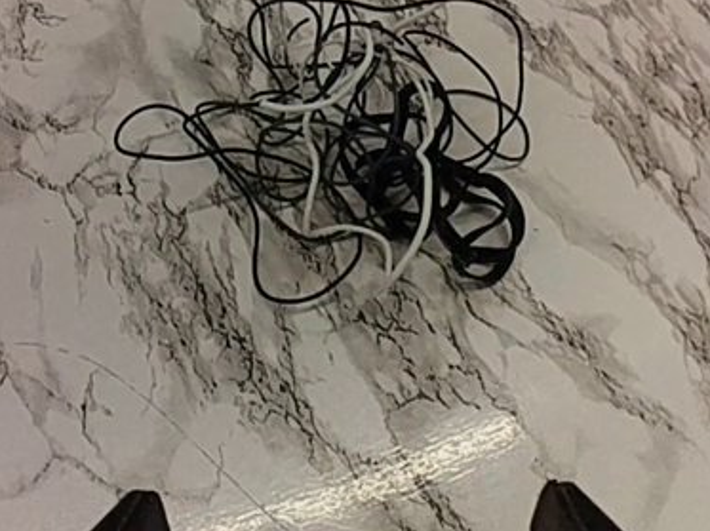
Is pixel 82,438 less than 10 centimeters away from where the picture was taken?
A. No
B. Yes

A. No

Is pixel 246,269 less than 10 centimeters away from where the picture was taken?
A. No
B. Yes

A. No

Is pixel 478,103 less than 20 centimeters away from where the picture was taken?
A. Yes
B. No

B. No

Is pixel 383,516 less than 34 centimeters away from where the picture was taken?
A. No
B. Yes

B. Yes

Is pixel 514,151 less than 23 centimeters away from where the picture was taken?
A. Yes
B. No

B. No

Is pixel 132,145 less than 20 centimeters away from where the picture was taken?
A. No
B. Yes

A. No

